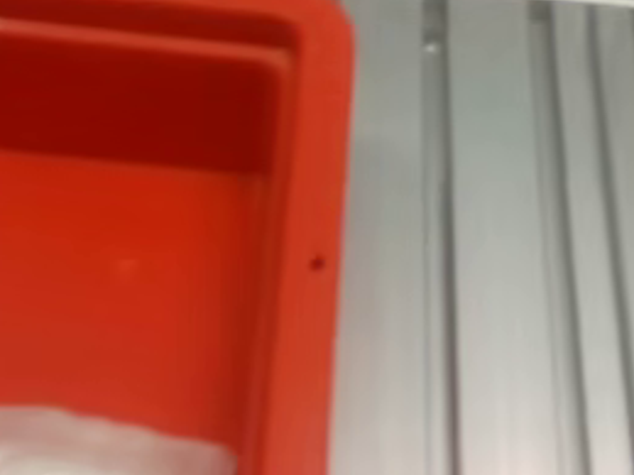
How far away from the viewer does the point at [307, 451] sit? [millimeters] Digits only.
361

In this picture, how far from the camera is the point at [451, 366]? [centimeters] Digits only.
46.7

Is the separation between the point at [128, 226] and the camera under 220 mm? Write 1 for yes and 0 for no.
0

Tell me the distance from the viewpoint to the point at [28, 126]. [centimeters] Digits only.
48.0

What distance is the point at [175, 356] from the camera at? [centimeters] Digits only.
45.7

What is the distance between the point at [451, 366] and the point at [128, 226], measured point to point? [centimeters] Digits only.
11.0

